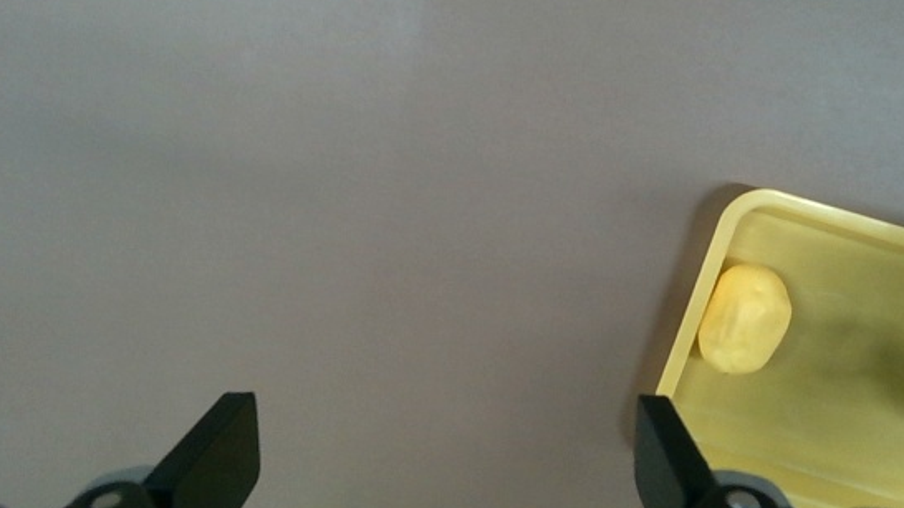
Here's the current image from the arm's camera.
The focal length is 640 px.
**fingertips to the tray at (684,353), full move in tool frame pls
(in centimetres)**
The fingertips will meet the tray at (684,353) after a gripper-frame move of 17.6 cm to the right, 10.6 cm down and 37.1 cm forward.

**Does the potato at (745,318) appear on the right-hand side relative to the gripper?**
Yes.

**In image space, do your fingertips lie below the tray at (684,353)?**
Yes.

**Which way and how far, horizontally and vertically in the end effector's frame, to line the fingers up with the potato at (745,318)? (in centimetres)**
The gripper should go 21.5 cm to the right and 6.7 cm down.

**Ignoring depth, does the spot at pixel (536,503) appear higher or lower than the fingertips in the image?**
The spot at pixel (536,503) is lower in the image.

